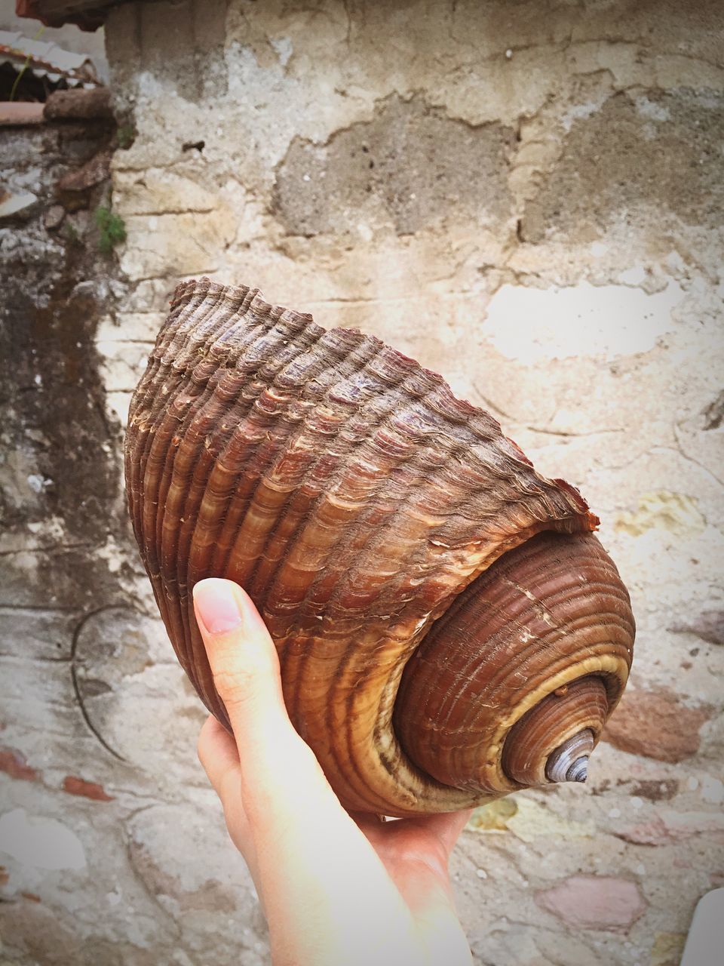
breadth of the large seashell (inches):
4.9
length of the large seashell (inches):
7.5
